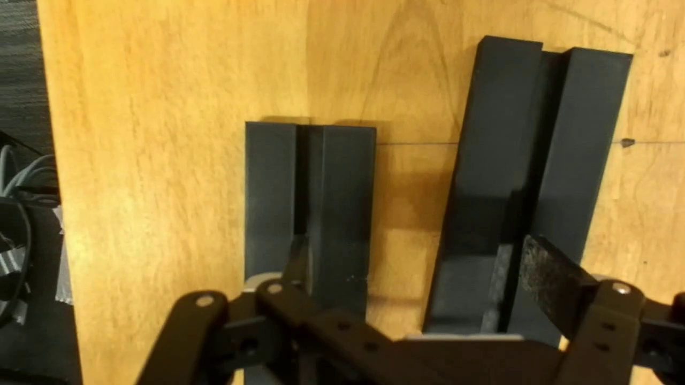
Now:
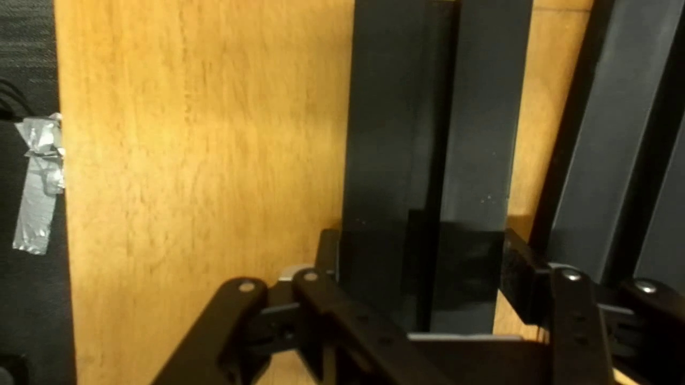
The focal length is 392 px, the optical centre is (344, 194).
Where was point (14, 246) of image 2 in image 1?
[56, 298]
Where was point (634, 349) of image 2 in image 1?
on the gripper
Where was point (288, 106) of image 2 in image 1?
[216, 222]
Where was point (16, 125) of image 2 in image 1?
[53, 210]
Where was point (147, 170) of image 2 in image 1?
[123, 269]
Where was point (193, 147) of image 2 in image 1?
[153, 253]
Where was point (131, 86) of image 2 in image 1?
[108, 212]
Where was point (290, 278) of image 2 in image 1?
on the gripper
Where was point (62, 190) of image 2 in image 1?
hidden
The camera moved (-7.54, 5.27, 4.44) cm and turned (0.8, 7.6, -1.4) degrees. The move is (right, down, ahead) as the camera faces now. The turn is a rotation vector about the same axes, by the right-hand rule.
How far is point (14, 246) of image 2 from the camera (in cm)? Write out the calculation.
In image 1: (56, 298)
Lens distortion: small
With the camera's turn undone = (56, 298) rotated by (-0.8, -7.6, 1.4) degrees = (-38, 308)
Parallax in y = 308 − 246 = 62 px
Pixels from centre = 308 − 194 = 114 px
Depth = (focal length × move down − pixels from centre × move ahead) / parallax = (392 × 5.27 − 114 × 4.44) / 62 = (2065.84 − 506.16) / 62 = 1559.68 / 62 = 25.2 cm
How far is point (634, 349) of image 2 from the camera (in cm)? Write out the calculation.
In image 1: it moves with the camera, so can't triangulate
Estimated depth ≈ 11.4 cm
